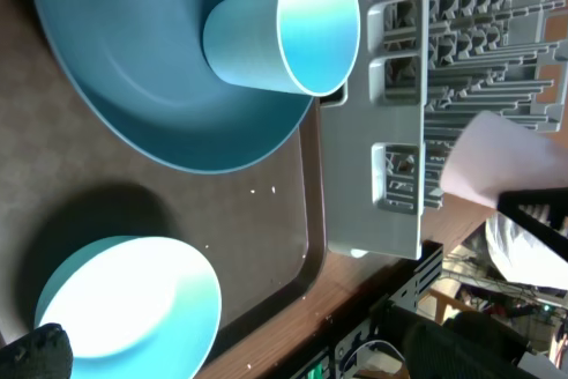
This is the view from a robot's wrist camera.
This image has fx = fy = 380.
> Is the small light-blue cup at (279, 42) inside 0.06 m of the manipulator's finger tips? Yes or no?
No
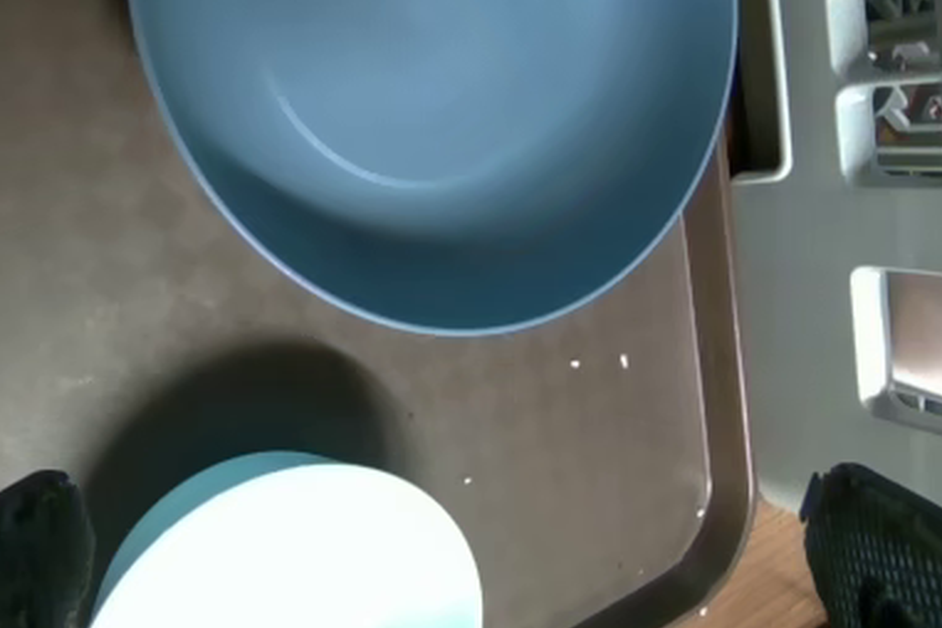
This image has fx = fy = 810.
> Is the brown tray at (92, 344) inside 0.072 m of the manipulator's finger tips? Yes or no?
No
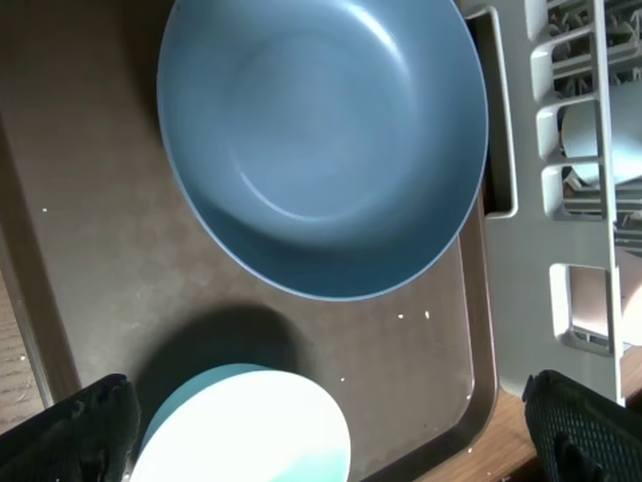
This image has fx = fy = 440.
> Is the brown tray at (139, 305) inside 0.09 m of the manipulator's finger tips? Yes or no?
No
